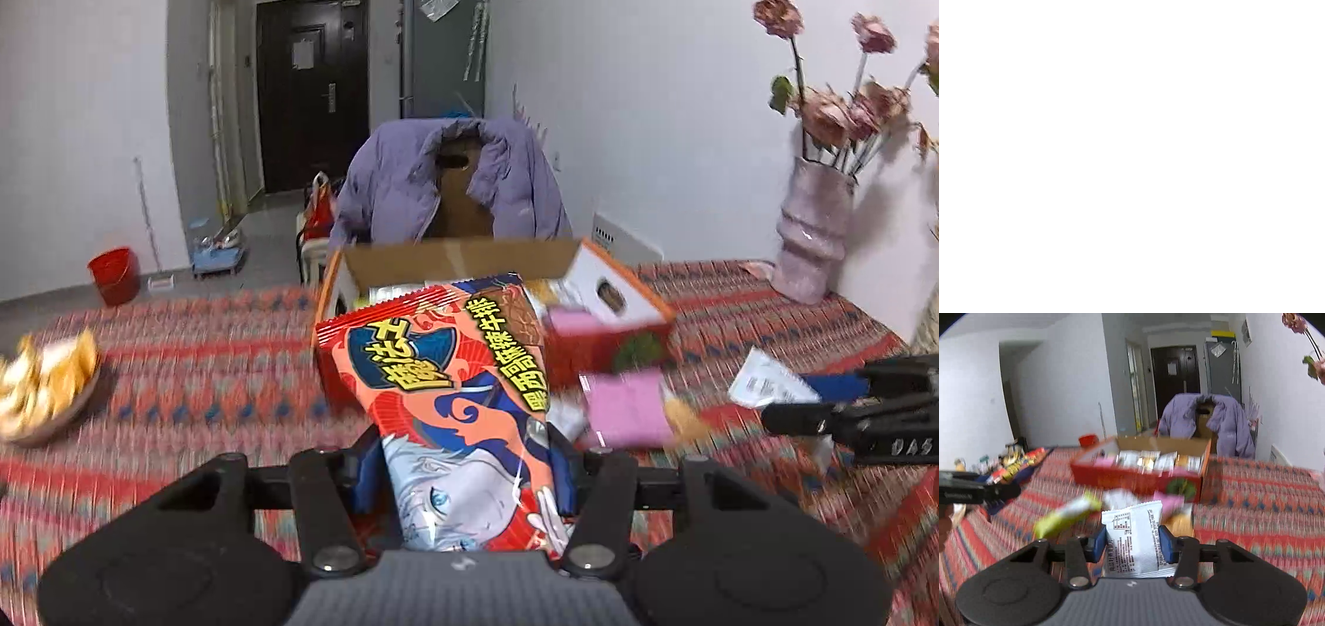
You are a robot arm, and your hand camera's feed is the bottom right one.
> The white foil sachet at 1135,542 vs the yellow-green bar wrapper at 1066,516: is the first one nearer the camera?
Yes
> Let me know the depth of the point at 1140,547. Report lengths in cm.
12.6 cm
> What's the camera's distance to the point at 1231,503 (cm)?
32.5 cm
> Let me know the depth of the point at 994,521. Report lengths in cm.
35.6 cm
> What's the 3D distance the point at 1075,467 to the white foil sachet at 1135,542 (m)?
0.350 m
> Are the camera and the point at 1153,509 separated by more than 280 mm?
No
